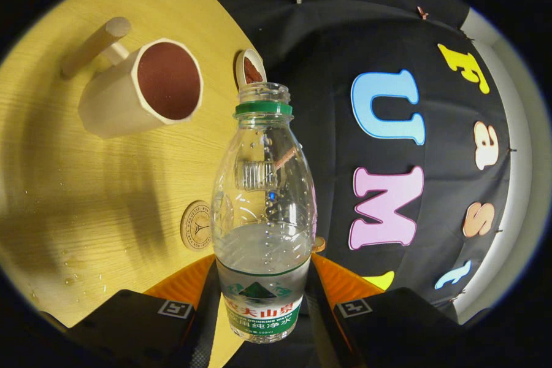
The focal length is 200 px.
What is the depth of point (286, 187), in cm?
9.7
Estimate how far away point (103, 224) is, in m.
0.171
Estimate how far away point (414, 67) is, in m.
0.528
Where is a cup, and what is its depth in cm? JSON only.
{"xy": [138, 107], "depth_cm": 11.5}
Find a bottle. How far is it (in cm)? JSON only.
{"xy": [263, 213], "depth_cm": 9.6}
